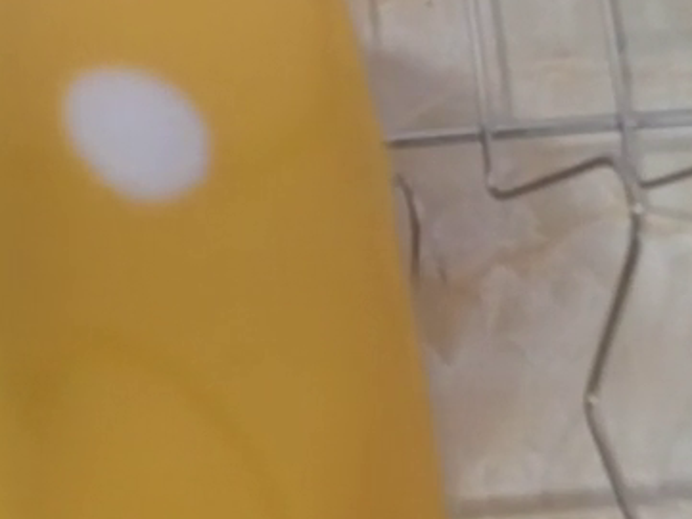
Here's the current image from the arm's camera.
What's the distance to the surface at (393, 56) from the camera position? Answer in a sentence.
The range from the camera to the surface at (393, 56) is 9.5 inches.
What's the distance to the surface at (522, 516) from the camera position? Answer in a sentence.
The range from the camera to the surface at (522, 516) is 9.3 inches.
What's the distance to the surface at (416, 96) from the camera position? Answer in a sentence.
The range from the camera to the surface at (416, 96) is 9.5 inches.
